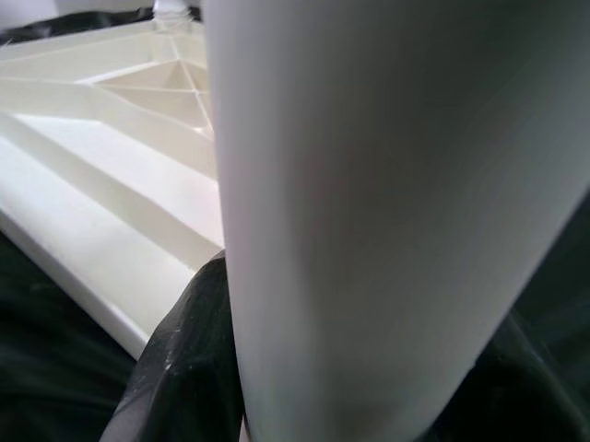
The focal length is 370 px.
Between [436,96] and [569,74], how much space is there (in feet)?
0.049

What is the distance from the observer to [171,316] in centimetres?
6.3

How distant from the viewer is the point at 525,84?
42 millimetres

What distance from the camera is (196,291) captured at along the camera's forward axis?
0.066 m

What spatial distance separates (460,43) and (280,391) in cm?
5.4

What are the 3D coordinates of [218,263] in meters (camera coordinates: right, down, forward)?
(-0.015, 0.009, 0.072)

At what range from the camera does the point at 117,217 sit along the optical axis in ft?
0.697

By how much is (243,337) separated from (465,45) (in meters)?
0.050

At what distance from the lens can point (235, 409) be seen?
2.42 inches

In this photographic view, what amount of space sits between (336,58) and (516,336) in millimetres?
51

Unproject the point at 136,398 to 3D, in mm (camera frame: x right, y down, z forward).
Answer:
(-23, 26, 54)

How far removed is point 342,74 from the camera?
45mm

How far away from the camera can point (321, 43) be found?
0.144 feet

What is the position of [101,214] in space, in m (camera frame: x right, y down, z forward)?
(-0.112, -0.002, 0.214)

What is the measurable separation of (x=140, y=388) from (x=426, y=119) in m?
0.054

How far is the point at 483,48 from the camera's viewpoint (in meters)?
0.040

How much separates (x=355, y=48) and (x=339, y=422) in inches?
2.09

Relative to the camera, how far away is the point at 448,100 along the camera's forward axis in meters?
0.043
